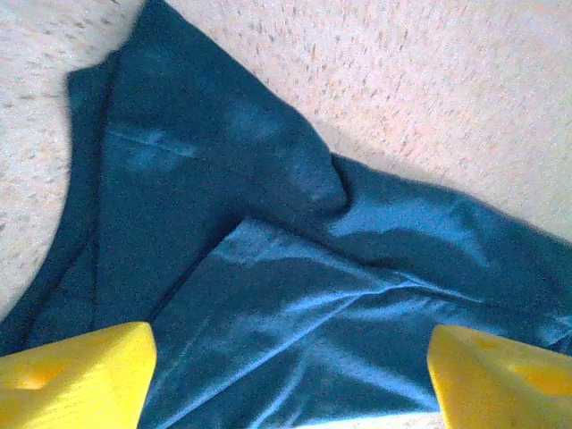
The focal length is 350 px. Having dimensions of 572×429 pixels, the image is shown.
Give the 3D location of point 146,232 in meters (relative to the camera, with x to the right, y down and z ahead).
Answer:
(-0.074, 0.010, 0.183)

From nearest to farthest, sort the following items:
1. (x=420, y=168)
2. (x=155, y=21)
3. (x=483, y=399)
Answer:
(x=483, y=399), (x=155, y=21), (x=420, y=168)

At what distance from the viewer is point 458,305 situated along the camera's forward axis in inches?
12.66

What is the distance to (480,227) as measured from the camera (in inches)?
13.06

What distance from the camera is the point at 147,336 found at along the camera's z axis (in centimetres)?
9.2

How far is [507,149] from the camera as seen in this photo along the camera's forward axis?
0.345m

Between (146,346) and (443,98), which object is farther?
(443,98)

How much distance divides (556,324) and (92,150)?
0.492 metres

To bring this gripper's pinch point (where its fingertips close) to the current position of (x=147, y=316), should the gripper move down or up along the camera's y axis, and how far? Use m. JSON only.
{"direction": "down", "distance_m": 0.021}

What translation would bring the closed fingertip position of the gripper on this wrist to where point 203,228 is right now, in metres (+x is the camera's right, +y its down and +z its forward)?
(-0.047, -0.026, 0.101)

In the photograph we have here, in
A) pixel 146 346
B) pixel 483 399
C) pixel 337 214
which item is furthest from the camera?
pixel 337 214

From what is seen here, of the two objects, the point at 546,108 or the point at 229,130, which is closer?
the point at 229,130

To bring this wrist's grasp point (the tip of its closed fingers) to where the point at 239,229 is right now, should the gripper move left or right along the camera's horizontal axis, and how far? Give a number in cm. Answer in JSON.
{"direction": "left", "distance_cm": 2.6}

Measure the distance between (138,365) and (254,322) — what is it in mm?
121

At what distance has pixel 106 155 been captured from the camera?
0.170 m

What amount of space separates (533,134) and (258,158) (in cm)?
33.1

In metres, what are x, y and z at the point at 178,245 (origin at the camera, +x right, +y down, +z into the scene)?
(-0.059, 0.017, 0.190)

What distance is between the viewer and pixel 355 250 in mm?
231

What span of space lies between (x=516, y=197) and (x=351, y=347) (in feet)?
0.806

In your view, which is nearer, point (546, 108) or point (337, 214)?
point (337, 214)

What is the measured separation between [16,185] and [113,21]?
95 mm

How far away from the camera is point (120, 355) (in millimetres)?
78

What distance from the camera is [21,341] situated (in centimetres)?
16.7

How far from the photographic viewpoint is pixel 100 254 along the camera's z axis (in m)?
0.175

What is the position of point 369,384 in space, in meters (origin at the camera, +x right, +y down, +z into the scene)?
(0.067, 0.137, 0.278)

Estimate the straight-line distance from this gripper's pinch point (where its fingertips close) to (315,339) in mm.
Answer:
163

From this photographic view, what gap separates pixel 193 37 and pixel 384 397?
0.979 ft
